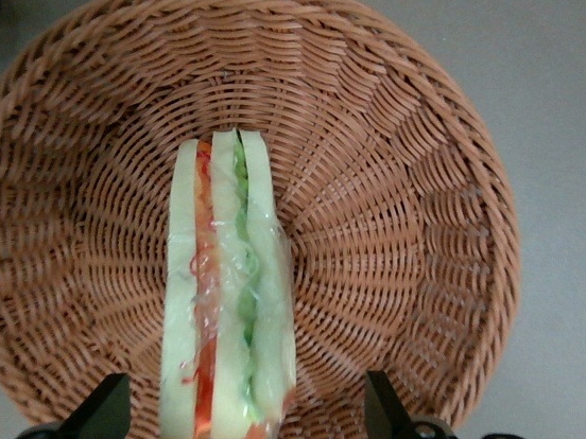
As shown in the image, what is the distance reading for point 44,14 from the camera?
0.796 ft

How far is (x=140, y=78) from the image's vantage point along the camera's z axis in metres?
0.22

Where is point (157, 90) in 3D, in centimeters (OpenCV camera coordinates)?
(-7.5, -7.2, 22.9)

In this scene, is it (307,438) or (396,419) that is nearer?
(396,419)

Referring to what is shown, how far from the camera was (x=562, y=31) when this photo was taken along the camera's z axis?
229mm

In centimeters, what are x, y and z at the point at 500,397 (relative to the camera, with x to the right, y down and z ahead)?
(14.2, 12.2, 27.7)

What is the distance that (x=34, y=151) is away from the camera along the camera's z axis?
21.5 centimetres

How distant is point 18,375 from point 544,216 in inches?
12.37

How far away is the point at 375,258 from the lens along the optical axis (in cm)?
24.4

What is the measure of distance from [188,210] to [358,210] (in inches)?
3.89

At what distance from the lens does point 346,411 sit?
0.25 m

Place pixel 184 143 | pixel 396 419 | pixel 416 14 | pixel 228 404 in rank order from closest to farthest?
pixel 396 419 < pixel 228 404 < pixel 184 143 < pixel 416 14

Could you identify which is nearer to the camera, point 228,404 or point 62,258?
point 228,404

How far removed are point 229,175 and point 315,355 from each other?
0.13 meters

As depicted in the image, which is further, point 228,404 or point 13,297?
point 13,297

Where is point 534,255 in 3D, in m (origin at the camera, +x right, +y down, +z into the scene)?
(0.154, 0.023, 0.256)

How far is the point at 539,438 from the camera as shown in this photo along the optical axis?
28.1cm

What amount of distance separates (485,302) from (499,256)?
27mm

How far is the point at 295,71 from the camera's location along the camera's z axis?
8.66 inches

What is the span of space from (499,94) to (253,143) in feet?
0.49

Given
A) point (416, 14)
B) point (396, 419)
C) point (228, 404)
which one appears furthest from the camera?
point (416, 14)

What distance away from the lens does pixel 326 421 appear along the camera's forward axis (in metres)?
0.25

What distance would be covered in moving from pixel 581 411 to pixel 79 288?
33.7 cm
